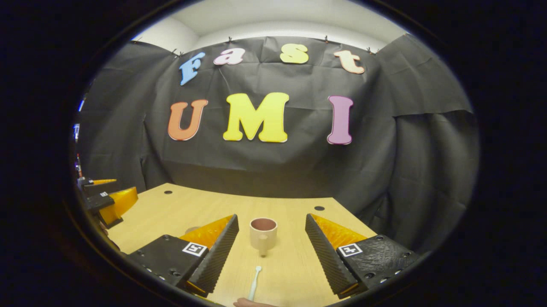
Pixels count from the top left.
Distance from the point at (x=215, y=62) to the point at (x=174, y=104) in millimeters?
~464mm

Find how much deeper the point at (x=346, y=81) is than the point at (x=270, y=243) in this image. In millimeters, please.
Something like 334mm.

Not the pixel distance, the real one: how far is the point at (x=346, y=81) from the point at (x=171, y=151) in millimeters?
Around 1259mm.

